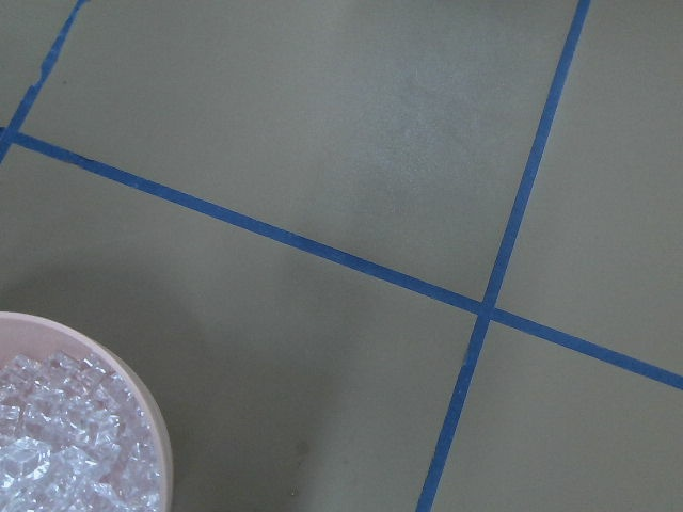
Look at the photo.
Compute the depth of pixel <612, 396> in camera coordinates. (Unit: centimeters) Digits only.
36.7
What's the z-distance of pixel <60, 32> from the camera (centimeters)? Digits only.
41.2
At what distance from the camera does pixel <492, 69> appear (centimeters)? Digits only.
41.7
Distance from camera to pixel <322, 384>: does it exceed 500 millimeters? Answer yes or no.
no
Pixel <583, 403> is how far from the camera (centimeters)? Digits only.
36.6
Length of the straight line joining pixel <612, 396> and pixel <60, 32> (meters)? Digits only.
0.528
